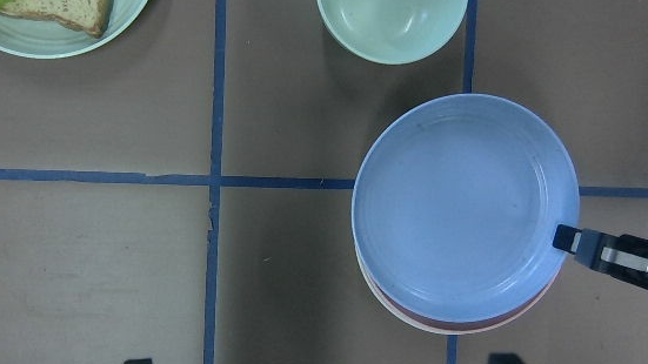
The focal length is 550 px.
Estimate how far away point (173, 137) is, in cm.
51.3
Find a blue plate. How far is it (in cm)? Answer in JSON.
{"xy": [466, 186], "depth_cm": 53.1}
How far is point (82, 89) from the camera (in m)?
0.502
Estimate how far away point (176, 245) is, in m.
0.517
